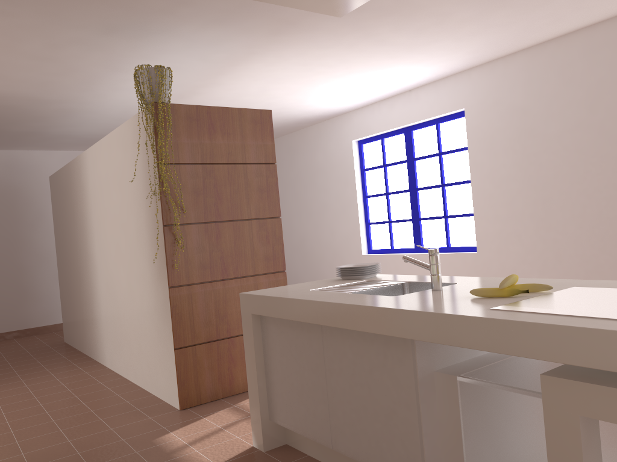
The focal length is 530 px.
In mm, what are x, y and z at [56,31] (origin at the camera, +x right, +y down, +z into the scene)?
(-1606, -1275, 3411)

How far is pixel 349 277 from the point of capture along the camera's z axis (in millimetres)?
2929

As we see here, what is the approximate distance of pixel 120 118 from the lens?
5.89m

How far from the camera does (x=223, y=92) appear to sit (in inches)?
206

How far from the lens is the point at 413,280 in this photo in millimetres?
2646

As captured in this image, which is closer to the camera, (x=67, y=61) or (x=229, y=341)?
(x=229, y=341)

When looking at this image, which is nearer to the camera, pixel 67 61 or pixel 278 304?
pixel 278 304

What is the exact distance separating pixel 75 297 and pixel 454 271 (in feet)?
13.3

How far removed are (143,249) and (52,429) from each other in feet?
4.17

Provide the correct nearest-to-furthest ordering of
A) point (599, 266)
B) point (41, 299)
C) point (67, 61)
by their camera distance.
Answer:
point (67, 61) < point (599, 266) < point (41, 299)

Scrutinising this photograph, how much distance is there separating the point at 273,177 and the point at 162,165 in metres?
0.87

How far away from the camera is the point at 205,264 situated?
3593 millimetres

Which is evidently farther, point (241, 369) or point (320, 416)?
point (241, 369)

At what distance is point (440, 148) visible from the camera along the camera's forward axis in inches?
223

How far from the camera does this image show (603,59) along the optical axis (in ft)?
13.7

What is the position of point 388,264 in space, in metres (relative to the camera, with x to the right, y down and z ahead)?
(0.95, 0.39, 6.29)

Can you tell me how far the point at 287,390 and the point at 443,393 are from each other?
891 millimetres

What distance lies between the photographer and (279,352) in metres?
2.57

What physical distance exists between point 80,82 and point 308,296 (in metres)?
3.24

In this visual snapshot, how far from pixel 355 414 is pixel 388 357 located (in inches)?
13.6

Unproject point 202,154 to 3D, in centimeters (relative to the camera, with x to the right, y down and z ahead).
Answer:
(-72, -52, 362)

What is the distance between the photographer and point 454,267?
5514mm

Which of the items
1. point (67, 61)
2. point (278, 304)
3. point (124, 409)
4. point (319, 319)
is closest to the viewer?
point (319, 319)
